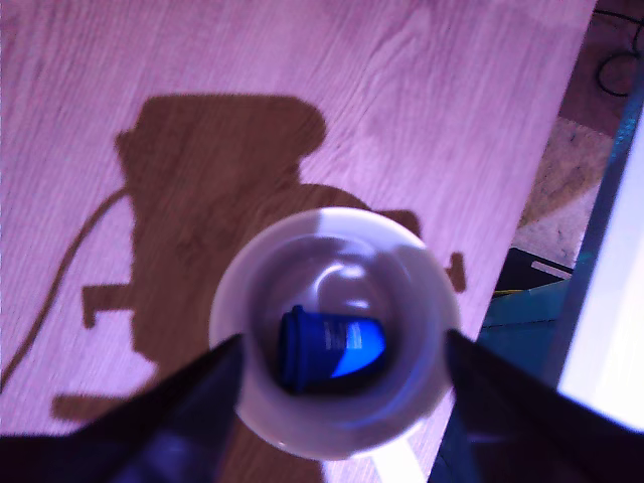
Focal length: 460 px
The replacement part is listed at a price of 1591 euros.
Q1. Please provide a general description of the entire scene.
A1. The photo looks down on a wood-grained surface, where a round white vessel contains a small blue object with a pale label-like patch. A dark shadow falls across the surface, and blurred dark gripper fingers appear near the bottom. On the right, beyond the edge of the surface, there are a white panel, a dark cable and some blue material.

Q2. Along the viewing direction, how far away is the table at 201,61? Measure in meters.
A2. 0.238

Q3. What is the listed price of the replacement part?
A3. 1591 euros

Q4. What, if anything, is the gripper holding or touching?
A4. The blurred fingers are on either side of the white vessel, but it is not clear whether they are touching it.

Q5. From this vantage point, how far off is point 51,360? Measure in meters.
A5. 0.216

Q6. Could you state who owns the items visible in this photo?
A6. The photo does not show who owns the items, so I cannot tell.

